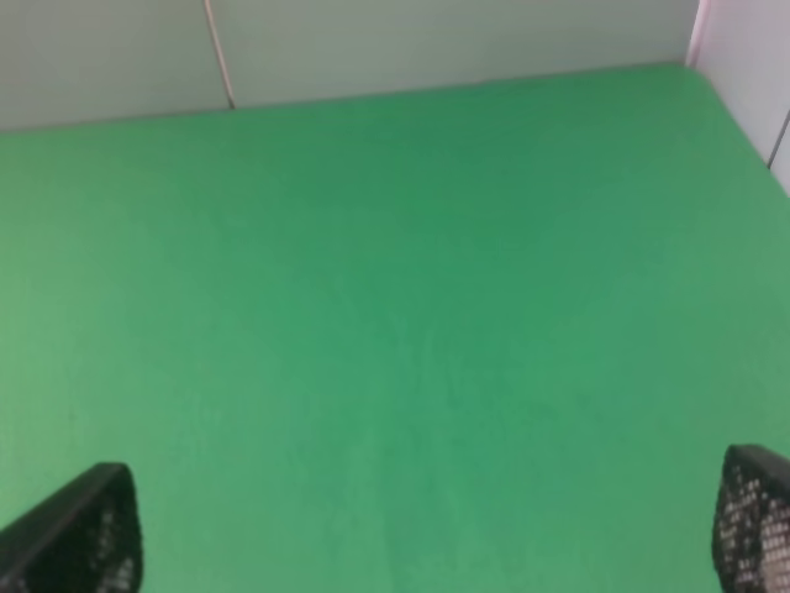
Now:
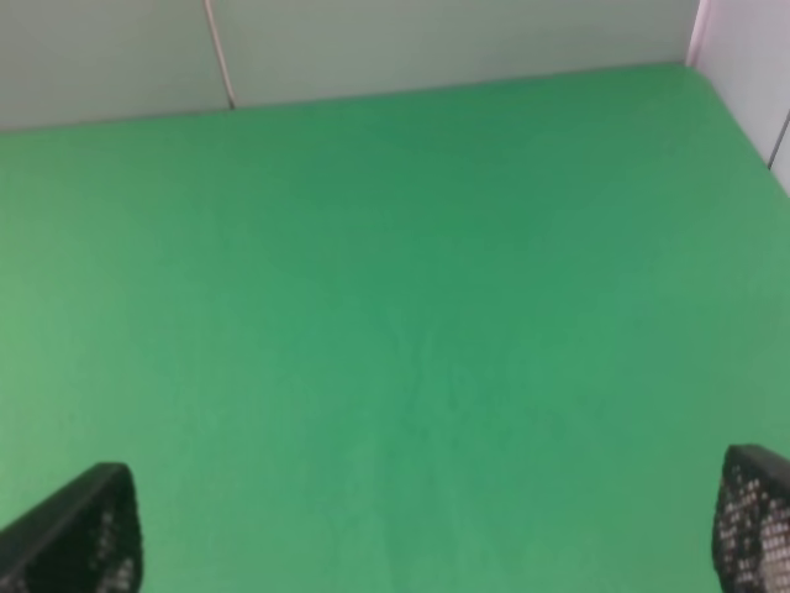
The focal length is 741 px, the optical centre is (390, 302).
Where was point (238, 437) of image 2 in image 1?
[238, 438]
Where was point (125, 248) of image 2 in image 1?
[124, 248]
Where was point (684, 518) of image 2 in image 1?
[684, 519]
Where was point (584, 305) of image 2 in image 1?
[584, 305]
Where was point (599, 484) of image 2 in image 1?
[599, 485]
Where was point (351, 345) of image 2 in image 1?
[350, 345]
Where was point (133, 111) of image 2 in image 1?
[132, 111]
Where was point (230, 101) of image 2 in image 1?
[229, 101]
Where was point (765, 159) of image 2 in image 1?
[765, 160]
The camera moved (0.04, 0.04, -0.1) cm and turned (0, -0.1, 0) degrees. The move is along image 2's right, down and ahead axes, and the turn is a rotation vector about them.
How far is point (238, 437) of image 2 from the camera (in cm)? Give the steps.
Same point in image 1: (238, 438)
Lens distortion: small
With the camera's turn undone = (238, 438) rotated by (0, 0.1, 0) degrees = (239, 438)
Parallax in x = 239 - 238 = 1 px, too small to triangulate
Depth by eye ~ 42.4 cm
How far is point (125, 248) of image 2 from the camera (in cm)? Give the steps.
Same point in image 1: (124, 248)
Lens distortion: small
With the camera's turn undone = (124, 248) rotated by (0, 0.1, 0) degrees = (125, 248)
Parallax in x = 125 - 125 = 0 px, too small to triangulate
Depth by eye ~ 54.6 cm
